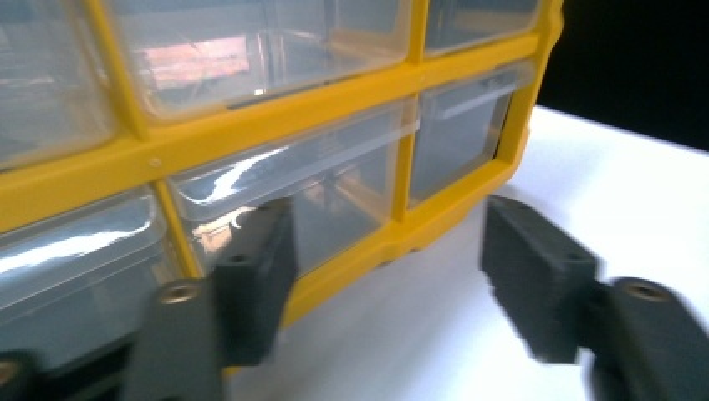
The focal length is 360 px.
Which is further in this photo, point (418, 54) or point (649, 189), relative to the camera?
point (649, 189)

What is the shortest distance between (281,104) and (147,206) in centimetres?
5.6

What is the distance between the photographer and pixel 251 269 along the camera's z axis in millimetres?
73

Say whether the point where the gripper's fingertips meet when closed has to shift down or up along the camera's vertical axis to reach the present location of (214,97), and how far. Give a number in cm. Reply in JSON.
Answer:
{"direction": "up", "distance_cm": 4.2}

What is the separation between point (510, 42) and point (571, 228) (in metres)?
0.14

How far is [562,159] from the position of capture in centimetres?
34.1

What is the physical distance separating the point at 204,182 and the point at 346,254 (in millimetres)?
98

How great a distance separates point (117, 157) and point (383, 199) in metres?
0.14

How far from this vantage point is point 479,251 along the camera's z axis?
0.24 meters

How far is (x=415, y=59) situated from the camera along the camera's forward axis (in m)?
0.17

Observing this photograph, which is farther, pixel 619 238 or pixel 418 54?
pixel 619 238

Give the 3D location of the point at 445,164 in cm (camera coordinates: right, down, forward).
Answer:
(6.0, -2.4, 24.0)

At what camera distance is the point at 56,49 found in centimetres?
8.7

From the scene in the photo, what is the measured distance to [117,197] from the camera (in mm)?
104

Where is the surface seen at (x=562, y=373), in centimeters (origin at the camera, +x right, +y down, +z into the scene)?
(9.9, 8.3, 17.2)

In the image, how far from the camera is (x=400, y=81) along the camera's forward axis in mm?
163

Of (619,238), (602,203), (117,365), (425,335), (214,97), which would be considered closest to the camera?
(117,365)

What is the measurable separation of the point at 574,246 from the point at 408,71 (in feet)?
0.38

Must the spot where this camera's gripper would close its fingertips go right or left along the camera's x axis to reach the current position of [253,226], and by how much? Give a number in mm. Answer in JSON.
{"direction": "left", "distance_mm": 34}

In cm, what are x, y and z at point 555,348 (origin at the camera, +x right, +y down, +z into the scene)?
(4.2, 3.1, 7.5)

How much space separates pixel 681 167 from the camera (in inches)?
13.09

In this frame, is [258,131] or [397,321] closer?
[258,131]

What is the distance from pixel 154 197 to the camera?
0.11 metres

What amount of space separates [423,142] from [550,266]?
14.8 centimetres

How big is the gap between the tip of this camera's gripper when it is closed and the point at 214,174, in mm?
60

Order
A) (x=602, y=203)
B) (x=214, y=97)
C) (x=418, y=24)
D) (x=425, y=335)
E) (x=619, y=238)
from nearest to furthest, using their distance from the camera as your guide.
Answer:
(x=214, y=97), (x=418, y=24), (x=425, y=335), (x=619, y=238), (x=602, y=203)

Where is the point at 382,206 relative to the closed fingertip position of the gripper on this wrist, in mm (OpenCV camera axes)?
(6, -4, 95)
